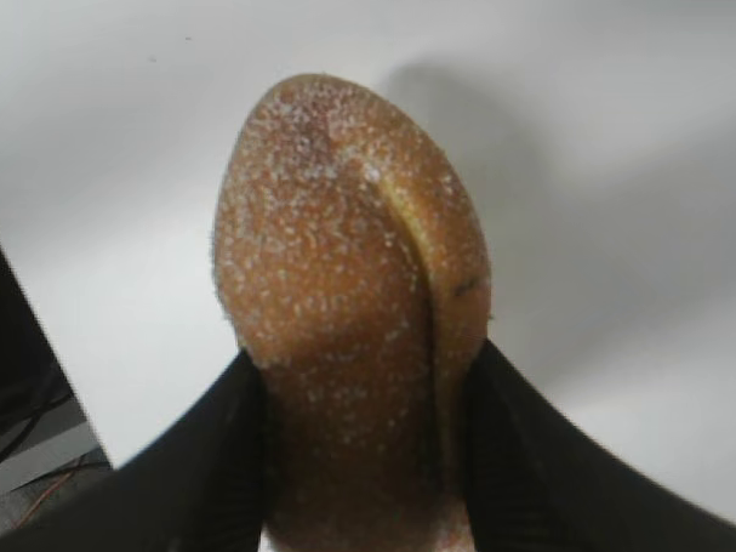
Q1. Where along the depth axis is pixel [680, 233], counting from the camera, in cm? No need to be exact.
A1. 19 cm

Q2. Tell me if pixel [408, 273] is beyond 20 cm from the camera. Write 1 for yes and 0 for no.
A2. 0

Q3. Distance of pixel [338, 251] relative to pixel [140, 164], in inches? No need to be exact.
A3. 6 in

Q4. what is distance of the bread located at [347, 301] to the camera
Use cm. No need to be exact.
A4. 10 cm

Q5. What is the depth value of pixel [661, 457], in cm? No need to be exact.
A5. 21 cm

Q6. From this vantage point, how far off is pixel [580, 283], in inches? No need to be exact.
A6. 8 in

